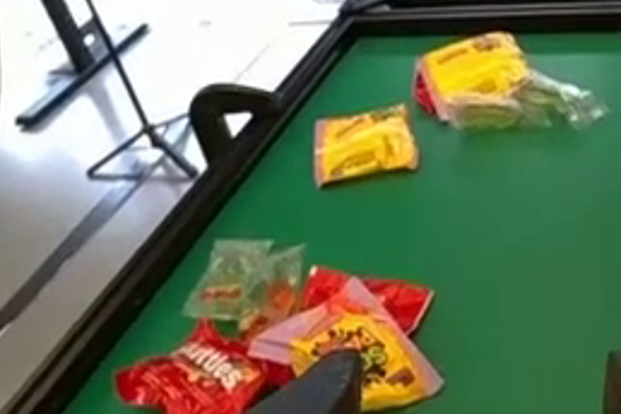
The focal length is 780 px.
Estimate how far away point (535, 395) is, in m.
0.38
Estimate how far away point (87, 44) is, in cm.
308.3
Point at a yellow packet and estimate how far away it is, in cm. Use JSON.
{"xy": [367, 145], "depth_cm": 55.6}
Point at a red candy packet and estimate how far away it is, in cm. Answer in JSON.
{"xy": [200, 383], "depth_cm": 40.2}
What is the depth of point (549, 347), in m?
0.40
